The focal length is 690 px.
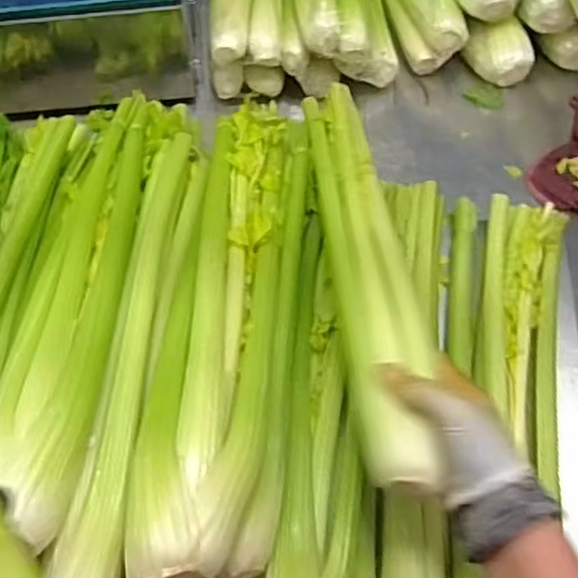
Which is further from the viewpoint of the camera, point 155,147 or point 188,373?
point 155,147

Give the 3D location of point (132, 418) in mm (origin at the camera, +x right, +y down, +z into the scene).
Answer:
(-106, 85, 471)

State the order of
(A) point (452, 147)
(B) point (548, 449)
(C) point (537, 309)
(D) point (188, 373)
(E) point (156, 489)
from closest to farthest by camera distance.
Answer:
1. (E) point (156, 489)
2. (D) point (188, 373)
3. (B) point (548, 449)
4. (C) point (537, 309)
5. (A) point (452, 147)

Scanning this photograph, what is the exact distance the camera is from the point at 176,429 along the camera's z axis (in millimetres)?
454

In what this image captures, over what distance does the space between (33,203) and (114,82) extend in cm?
25.8

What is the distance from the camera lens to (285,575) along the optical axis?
1.558 ft

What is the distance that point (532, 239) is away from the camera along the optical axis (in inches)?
26.87

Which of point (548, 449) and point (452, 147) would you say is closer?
point (548, 449)

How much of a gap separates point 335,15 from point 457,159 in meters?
0.209

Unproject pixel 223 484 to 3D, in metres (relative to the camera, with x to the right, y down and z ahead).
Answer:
(-0.042, 0.116, 0.439)

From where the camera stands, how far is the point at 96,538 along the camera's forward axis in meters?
0.432

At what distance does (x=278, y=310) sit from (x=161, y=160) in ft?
0.633

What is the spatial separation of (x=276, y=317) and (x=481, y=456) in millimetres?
173

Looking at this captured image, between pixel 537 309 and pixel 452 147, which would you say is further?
pixel 452 147

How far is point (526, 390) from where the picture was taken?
2.034 feet

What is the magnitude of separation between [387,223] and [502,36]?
1.145 feet

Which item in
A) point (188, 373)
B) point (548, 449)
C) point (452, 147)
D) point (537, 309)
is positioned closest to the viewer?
point (188, 373)

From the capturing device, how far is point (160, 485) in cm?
42.9

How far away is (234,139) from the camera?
0.652 meters

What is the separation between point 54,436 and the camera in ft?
1.432

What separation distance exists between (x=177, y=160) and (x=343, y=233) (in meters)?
0.170

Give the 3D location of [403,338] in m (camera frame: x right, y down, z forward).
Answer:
(0.083, 0.034, 0.531)

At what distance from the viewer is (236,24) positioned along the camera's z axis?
736 mm
